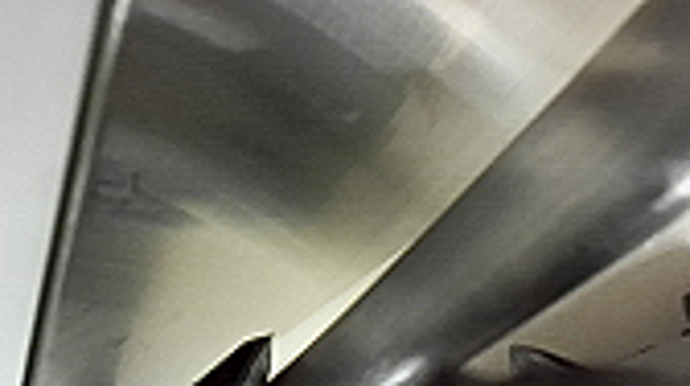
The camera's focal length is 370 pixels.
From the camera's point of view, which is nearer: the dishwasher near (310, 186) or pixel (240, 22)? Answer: Pixel (240, 22).
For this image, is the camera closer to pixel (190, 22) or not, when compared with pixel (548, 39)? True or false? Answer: True.
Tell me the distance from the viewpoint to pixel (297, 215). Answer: 237 mm.
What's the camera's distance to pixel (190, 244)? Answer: 212 mm.
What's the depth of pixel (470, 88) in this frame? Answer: 202 mm.
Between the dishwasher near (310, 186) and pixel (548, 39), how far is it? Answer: 156 mm.
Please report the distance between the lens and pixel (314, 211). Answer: 242 mm.
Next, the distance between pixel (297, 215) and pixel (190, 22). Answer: 140 mm.
